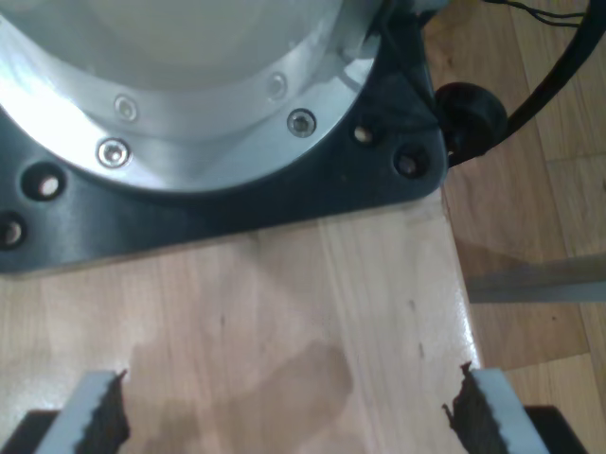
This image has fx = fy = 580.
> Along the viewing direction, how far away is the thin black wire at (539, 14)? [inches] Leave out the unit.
41
